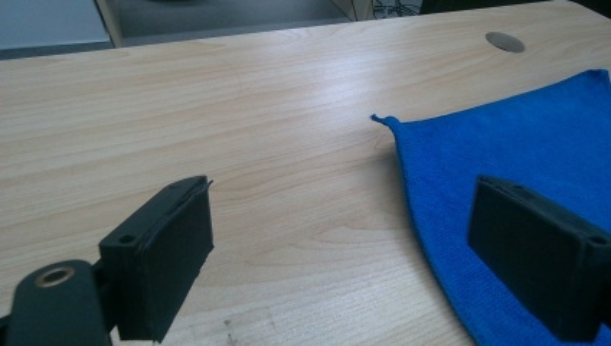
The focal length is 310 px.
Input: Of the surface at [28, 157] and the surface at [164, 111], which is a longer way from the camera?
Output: The surface at [164, 111].
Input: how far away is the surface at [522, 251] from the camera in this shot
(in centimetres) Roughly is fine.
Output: 8 cm.
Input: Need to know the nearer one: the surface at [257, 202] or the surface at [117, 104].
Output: The surface at [257, 202].
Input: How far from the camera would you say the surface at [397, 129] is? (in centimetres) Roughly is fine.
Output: 23 cm.
